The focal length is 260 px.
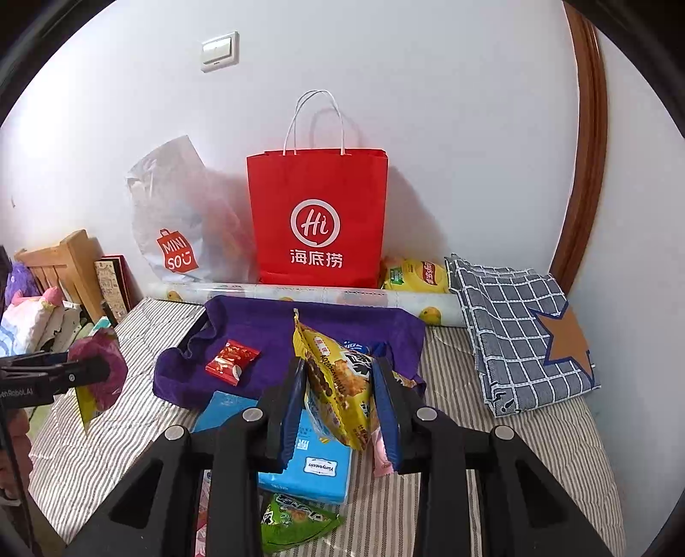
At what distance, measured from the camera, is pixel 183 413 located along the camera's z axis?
27.9 cm

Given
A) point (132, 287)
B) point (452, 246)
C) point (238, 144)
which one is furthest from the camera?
point (132, 287)

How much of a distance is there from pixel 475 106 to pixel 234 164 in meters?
0.500

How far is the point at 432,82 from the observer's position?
338mm

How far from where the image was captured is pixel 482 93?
328 mm

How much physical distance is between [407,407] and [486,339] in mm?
312

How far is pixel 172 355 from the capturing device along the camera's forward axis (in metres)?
0.314

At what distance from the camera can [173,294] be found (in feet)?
1.516

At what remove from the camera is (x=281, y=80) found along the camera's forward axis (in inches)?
14.34

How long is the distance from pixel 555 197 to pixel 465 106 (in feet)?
0.947

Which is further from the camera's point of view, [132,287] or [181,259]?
[132,287]

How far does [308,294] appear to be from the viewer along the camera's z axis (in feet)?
1.453

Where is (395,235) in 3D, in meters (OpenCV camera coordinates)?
(0.120, -0.131, 0.534)

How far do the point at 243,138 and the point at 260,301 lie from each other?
0.336 metres

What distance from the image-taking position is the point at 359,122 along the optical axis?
0.407 m

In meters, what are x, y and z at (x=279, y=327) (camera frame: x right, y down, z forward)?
(-0.097, 0.049, 0.429)

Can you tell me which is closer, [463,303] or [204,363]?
[204,363]

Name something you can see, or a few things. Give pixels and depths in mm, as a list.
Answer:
- red paper bag (317, 218): 418 mm
- red snack packet (232, 361): 330 mm
- blue tissue pack (317, 467): 190 mm
- purple towel (266, 325): 433 mm
- yellow chip bag (413, 274): 504 mm
- green snack bag (296, 520): 155 mm
